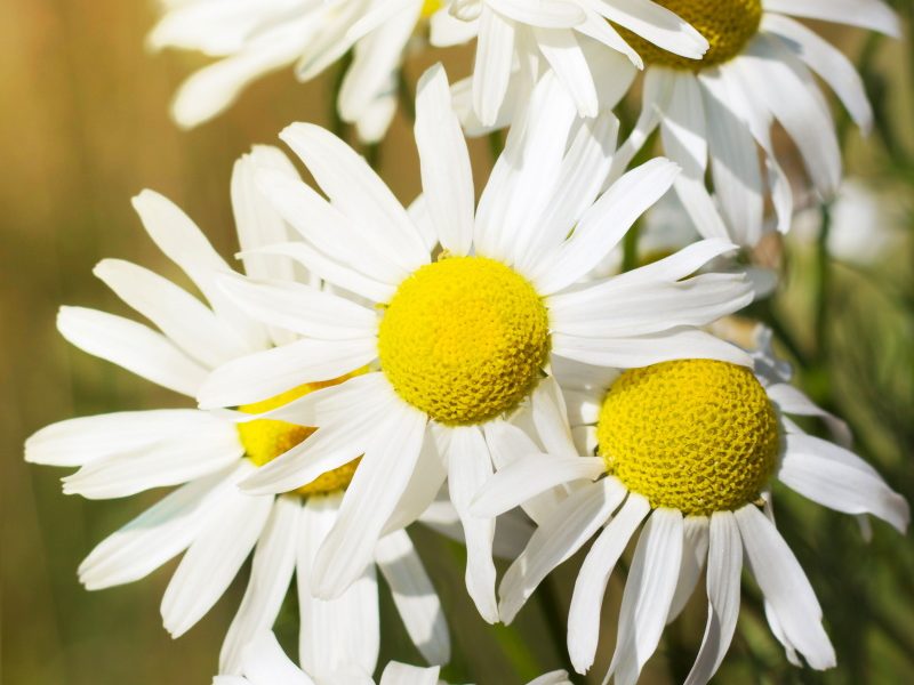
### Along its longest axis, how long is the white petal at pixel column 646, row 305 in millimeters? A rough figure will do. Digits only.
16

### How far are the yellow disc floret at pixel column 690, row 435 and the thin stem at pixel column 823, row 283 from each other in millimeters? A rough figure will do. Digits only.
52

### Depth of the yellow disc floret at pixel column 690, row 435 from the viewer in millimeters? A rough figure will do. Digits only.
138

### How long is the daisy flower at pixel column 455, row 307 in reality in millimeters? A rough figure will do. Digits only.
44

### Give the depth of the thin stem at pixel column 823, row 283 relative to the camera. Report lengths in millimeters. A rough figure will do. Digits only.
184

